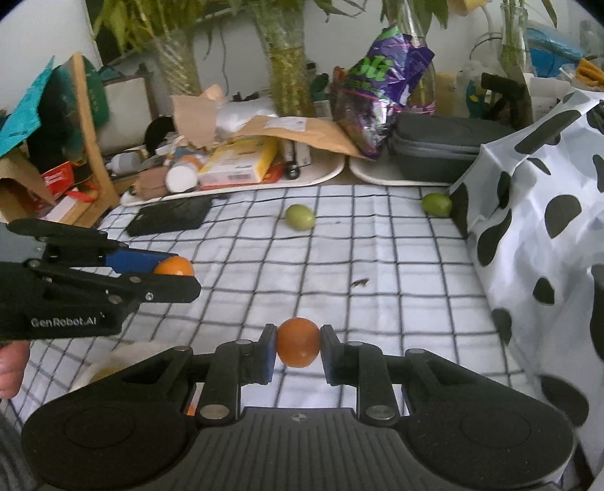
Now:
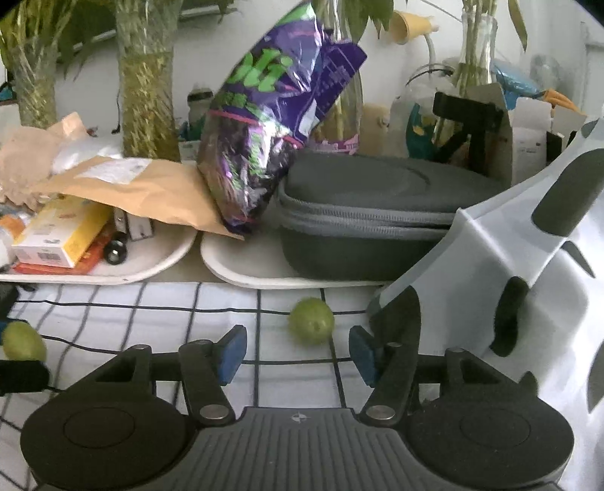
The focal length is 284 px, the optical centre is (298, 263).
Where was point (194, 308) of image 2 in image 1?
[354, 195]
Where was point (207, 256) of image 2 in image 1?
[354, 170]
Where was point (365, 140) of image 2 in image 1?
[440, 104]
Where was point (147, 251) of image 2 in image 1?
[313, 171]
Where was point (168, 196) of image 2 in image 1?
[330, 138]
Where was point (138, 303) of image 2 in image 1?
[319, 194]
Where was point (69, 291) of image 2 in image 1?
[265, 193]
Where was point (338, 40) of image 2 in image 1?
[416, 44]
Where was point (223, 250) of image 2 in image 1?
[363, 166]
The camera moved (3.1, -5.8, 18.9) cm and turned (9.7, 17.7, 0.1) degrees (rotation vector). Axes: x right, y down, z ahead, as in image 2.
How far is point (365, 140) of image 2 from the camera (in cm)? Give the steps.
In image 1: (440, 104)
Lens distortion: too large to triangulate
Depth ~ 46.0 cm
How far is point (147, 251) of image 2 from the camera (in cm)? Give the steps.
In image 1: (313, 171)
Lens distortion: too large to triangulate
Depth ~ 23.8 cm
